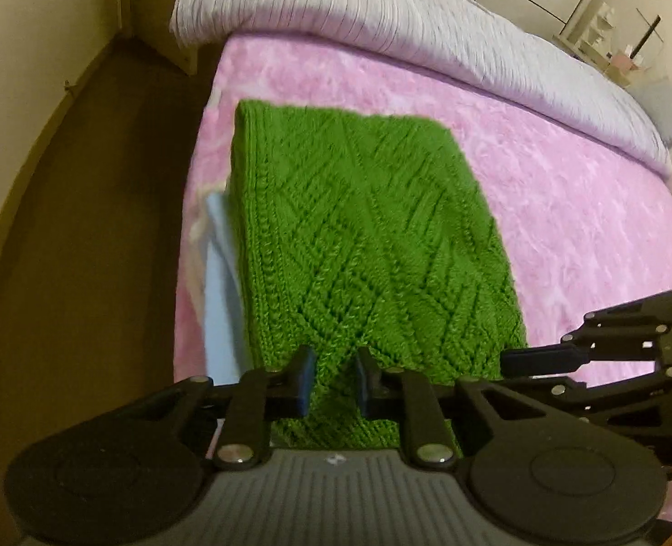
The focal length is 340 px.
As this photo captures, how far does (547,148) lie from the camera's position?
68.2 centimetres

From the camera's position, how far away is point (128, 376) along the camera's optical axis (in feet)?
2.337

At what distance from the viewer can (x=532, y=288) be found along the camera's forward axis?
0.424 metres

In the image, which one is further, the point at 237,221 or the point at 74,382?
the point at 74,382

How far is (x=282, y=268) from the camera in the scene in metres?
0.170

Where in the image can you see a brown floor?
[91, 257]

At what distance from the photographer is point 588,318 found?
0.555 feet

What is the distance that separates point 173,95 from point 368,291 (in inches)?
55.48

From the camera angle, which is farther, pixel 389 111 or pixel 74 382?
pixel 74 382

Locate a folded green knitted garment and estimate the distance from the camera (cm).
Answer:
[360,238], 18.6 cm

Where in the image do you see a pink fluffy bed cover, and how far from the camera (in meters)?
[570,220], 0.559 meters

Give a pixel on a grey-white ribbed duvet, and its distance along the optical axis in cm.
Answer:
(433, 33), 58.6 cm

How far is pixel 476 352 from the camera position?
0.562 ft

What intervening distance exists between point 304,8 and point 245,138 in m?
0.498

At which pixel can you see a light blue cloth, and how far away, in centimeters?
[221,293], 19.1 centimeters

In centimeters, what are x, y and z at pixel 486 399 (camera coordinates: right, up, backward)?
(4.0, -3.4, -8.0)

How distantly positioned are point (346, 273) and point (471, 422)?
108 mm

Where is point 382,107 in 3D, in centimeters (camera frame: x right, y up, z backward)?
(7.9, 28.4, -53.0)

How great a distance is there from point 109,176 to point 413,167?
43.48 inches

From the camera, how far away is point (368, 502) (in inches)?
1.87

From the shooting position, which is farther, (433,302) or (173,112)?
(173,112)

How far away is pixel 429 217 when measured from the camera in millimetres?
211
